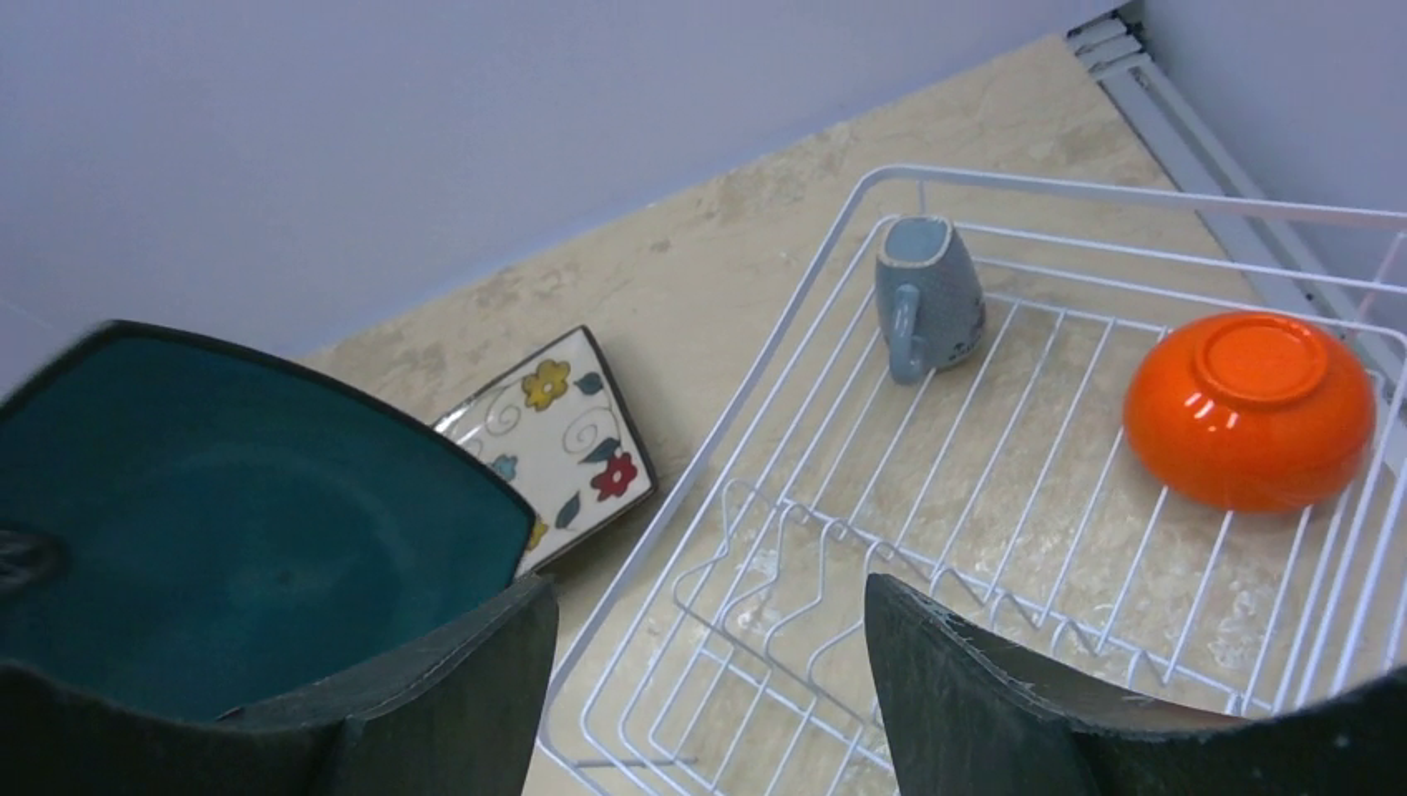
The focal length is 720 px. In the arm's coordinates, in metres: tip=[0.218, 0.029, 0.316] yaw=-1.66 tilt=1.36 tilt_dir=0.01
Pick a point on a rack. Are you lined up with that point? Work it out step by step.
Rack: at (959, 481)
Going straight down, the gripper lands at: (949, 773)
Offset right in the image ≈ 0.037 m
Offset up in the image ≈ 0.167 m
Image right, in the arm's axes = (cos(yaw), sin(yaw)) = (cos(-1.66), sin(-1.66)) = (-0.089, -0.996)
Image up, in the arm's axes = (-sin(yaw), cos(yaw)) = (0.996, -0.089)
Move = offset right × image right + offset up × image up = 0.037 × (-0.089, -0.996) + 0.167 × (0.996, -0.089) = (0.163, -0.052) m
Goal = tip + move = (0.218, 0.029) + (0.163, -0.052) = (0.381, -0.023) m
Distance to move = √(0.163² + (-0.052)²) = 0.171 m
Lined up (within 0.02 m)? 0.171 ≥ 0.02, so no
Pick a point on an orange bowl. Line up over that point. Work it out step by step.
Orange bowl: at (1248, 402)
Going straight down, the gripper lands at: (949, 773)
Offset right in the image ≈ 0.178 m
Offset up in the image ≈ 0.136 m
Image right, in the arm's axes = (cos(yaw), sin(yaw)) = (cos(-1.66), sin(-1.66)) = (-0.089, -0.996)
Image up, in the arm's axes = (-sin(yaw), cos(yaw)) = (0.996, -0.089)
Move = offset right × image right + offset up × image up = 0.178 × (-0.089, -0.996) + 0.136 × (0.996, -0.089) = (0.120, -0.189) m
Goal = tip + move = (0.218, 0.029) + (0.120, -0.189) = (0.338, -0.160) m
Distance to move = √(0.120² + (-0.189)²) = 0.224 m
Lined up already (within 0.02 m)? 0.224 ≥ 0.02, so no
